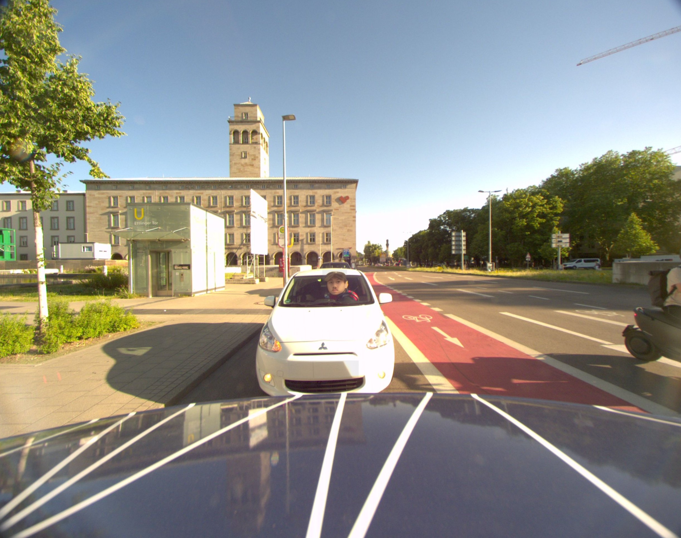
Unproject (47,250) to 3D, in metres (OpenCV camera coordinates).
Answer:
(-67.48, -4.23, 59.47)

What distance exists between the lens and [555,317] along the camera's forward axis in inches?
276

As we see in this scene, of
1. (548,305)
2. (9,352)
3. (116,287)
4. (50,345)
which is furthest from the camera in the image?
(116,287)

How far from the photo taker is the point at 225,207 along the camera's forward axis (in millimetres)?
55723

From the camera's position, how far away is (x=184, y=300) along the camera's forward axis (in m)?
11.2

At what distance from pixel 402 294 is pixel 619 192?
70.1 m

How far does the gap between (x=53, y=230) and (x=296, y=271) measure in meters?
69.1

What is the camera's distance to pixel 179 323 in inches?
273

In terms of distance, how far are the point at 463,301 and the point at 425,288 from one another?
16.6 feet

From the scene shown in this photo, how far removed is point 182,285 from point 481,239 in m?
57.1

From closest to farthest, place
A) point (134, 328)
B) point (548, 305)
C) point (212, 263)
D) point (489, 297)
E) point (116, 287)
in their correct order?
point (134, 328), point (548, 305), point (489, 297), point (212, 263), point (116, 287)

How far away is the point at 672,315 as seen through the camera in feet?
10.0

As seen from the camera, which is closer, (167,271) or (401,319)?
(401,319)

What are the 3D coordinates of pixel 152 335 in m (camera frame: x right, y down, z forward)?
(-4.33, 1.53, 5.93)

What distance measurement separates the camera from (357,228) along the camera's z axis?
184 ft

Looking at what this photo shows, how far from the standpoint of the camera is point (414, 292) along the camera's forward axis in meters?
13.6

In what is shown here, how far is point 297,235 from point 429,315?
56.5m

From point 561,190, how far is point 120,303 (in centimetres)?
8200

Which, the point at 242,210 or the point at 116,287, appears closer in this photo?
the point at 116,287

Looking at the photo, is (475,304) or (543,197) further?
(543,197)

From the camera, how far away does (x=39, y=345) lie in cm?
502

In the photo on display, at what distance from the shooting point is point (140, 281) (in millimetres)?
11467

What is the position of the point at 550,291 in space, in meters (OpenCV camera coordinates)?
(10.21, 1.07, 12.10)
